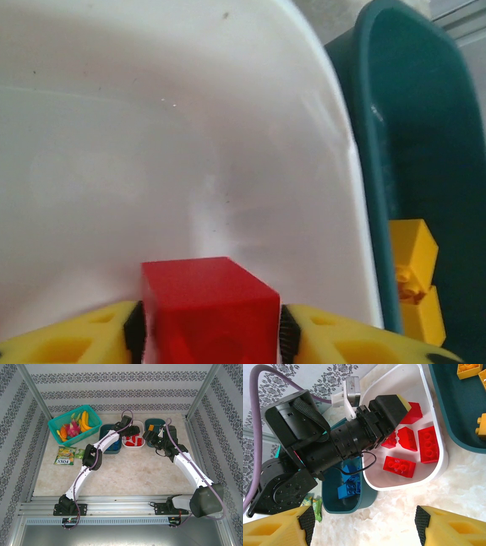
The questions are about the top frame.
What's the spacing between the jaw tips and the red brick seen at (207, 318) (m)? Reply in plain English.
Around 0.011 meters, I'd say.

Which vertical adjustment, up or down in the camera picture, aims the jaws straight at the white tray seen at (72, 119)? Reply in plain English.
Shift up, then it points at the white tray seen at (72, 119).

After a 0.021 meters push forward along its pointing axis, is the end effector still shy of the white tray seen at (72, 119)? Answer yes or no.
Yes

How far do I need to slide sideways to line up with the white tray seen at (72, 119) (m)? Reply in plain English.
It's 0.049 meters to the left.

